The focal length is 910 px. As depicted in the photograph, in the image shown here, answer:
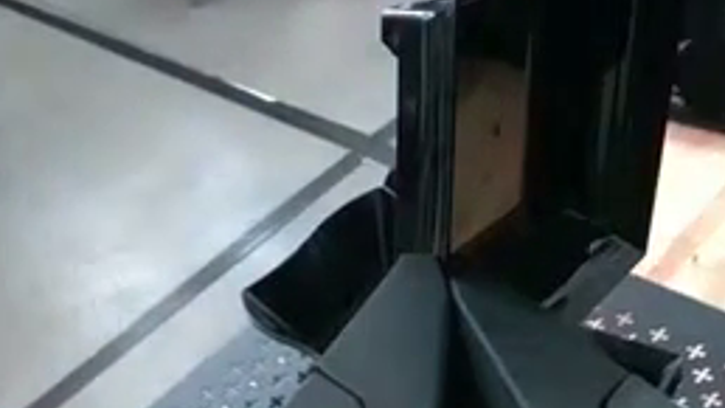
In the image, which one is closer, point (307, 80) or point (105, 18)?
point (307, 80)

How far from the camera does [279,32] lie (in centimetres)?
320.7

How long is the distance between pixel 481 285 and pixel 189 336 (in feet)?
6.620

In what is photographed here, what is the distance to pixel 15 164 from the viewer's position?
299.6 cm

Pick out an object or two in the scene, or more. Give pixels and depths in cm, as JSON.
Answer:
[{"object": "square black mini plate", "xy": [538, 97], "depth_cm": 12.1}]

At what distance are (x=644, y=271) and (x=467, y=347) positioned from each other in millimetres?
533

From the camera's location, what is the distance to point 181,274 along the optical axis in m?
2.252

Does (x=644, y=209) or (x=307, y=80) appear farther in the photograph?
(x=307, y=80)

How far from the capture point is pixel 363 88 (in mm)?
2719

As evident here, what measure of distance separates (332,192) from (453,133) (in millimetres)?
2223

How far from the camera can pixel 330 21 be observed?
3.147 meters

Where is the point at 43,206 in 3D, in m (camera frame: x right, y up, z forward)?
(-0.949, -0.005, 2.723)

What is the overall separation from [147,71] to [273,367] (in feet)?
9.861

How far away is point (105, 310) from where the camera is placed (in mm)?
2228

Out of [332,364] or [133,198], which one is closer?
[332,364]

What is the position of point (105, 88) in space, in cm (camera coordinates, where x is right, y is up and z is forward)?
(-92.2, 41.7, 325.8)

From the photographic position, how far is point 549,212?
132mm

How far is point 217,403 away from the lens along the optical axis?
15.66 inches
